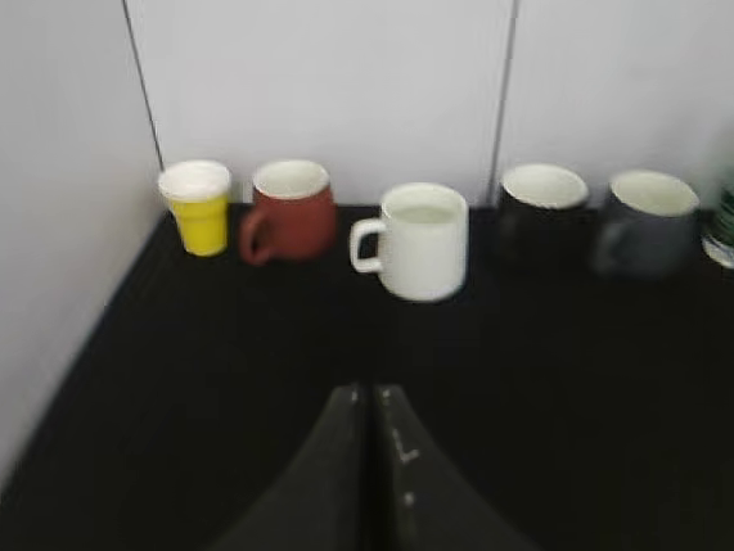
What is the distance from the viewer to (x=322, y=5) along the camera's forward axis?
65.6 centimetres

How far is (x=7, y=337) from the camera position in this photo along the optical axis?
47.2cm

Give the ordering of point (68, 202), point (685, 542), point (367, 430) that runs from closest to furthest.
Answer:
1. point (367, 430)
2. point (685, 542)
3. point (68, 202)

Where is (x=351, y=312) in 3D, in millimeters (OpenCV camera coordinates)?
(-15, 35, 600)

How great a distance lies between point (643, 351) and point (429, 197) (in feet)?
0.81

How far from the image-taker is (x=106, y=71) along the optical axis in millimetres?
621

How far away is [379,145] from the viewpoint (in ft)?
2.47

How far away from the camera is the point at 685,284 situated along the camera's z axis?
627 millimetres

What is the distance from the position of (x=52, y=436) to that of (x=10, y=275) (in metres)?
0.13

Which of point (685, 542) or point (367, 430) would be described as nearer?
point (367, 430)

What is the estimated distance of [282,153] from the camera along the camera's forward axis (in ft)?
2.50

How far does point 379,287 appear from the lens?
631 millimetres

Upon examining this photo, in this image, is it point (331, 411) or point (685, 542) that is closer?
point (331, 411)

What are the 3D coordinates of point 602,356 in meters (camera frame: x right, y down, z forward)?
(0.199, 0.068, 0.545)

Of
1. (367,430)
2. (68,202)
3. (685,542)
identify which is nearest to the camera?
(367,430)

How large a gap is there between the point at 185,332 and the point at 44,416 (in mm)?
132

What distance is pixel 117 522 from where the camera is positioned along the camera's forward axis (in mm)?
423

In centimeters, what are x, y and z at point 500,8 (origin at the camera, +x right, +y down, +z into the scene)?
(13.7, -27.5, 65.3)

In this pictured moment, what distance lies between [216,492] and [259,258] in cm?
27.8

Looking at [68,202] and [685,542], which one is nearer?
[685,542]

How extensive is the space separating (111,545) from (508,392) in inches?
12.06

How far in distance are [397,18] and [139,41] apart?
0.924 ft

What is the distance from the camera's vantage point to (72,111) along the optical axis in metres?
0.56
